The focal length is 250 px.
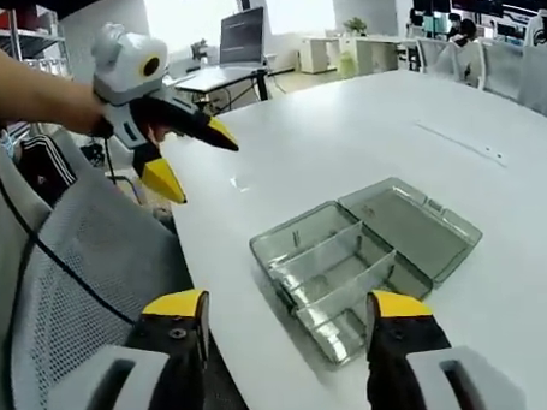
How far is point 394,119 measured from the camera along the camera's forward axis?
1.872 feet

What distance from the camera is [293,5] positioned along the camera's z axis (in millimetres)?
3719

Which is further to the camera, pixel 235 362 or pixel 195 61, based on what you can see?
pixel 195 61

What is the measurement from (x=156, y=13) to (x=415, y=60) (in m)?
4.307

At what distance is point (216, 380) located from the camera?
0.213 m

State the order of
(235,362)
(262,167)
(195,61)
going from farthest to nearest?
(195,61)
(262,167)
(235,362)

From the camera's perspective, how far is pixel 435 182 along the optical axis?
36.2 centimetres

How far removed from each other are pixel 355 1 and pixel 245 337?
608.3 centimetres

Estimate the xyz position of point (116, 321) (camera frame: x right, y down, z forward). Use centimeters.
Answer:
(-14.4, 11.1, 18.3)

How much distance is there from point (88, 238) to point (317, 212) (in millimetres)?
268

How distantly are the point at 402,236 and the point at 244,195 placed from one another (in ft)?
0.841

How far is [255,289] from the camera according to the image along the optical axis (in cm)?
28.0

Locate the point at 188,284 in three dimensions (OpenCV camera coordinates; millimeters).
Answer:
(-120, 114, 334)

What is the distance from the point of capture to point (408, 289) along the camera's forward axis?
221mm

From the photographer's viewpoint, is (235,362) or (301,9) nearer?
(235,362)

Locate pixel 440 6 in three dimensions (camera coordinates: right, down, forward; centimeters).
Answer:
(244.8, -280.8, 221.4)

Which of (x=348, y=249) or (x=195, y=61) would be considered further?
(x=195, y=61)

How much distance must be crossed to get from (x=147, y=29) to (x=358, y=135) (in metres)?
4.242

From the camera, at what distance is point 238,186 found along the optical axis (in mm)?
447

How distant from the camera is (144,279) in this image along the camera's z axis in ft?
0.873

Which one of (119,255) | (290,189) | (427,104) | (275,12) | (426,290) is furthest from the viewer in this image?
(275,12)

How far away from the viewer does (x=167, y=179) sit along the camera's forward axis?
213 mm

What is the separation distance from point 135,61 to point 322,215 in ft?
0.892
